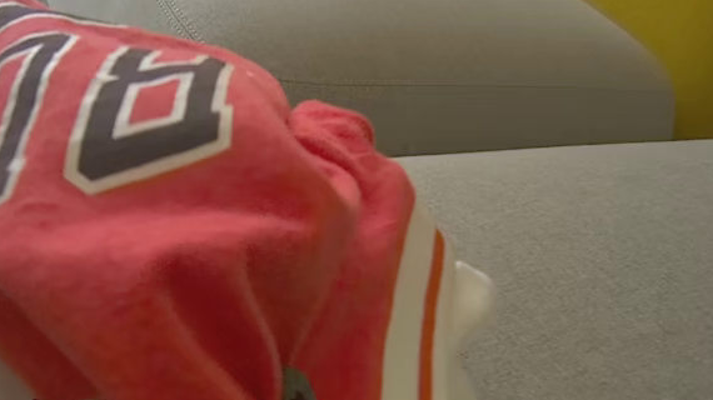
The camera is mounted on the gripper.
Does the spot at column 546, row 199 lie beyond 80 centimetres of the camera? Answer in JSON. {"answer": false}
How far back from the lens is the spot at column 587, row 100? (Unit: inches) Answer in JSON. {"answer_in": 25.1}
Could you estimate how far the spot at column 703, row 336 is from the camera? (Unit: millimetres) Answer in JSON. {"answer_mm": 323}
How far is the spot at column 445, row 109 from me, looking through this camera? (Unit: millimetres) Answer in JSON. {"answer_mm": 558}
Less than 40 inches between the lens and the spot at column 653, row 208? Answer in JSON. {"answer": true}
